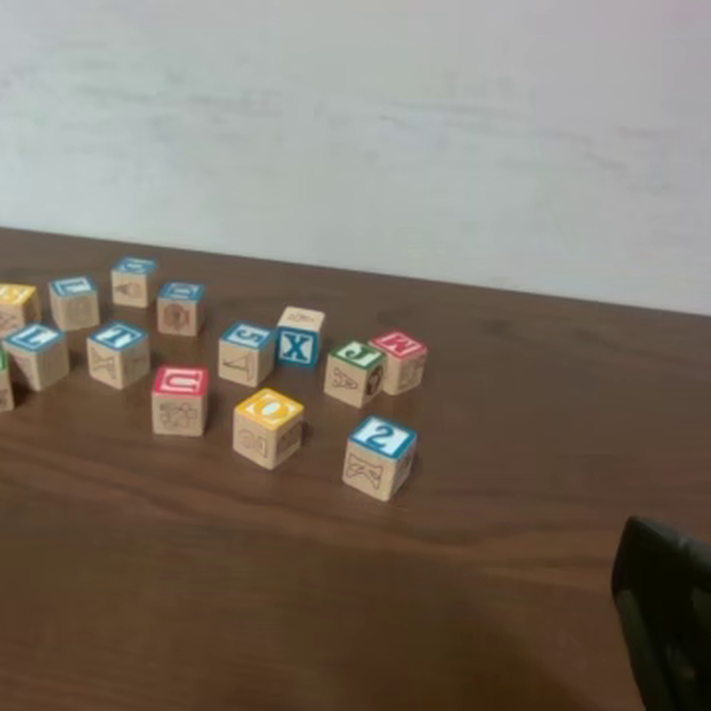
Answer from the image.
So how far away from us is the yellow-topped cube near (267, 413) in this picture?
36.3 centimetres.

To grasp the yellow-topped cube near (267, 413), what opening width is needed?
4.3 centimetres.

